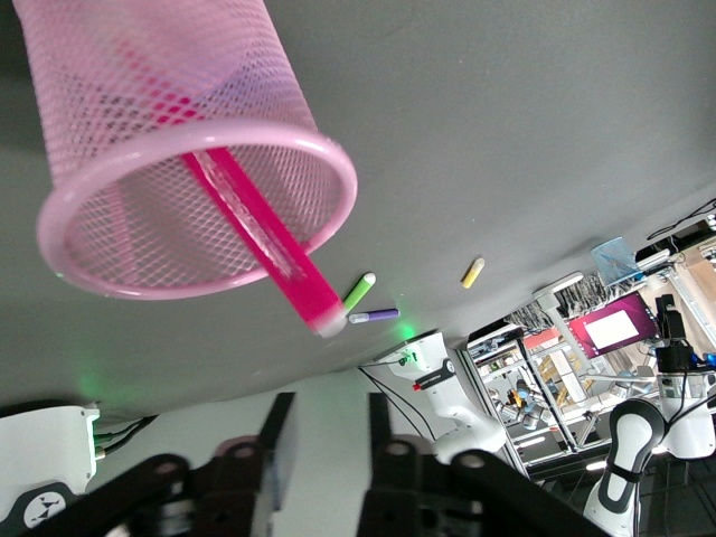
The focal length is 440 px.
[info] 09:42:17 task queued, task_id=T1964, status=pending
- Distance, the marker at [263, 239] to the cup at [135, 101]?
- 4.7 cm.
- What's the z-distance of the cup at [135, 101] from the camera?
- 10.0 cm.
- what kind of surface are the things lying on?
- a plain grey tabletop
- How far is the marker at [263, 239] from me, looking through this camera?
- 12.6 cm.
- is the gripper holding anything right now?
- no, its black fingers are open with nothing between them.
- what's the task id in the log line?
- it's T1964
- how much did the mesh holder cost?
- i can't tell what it cost from a photo.
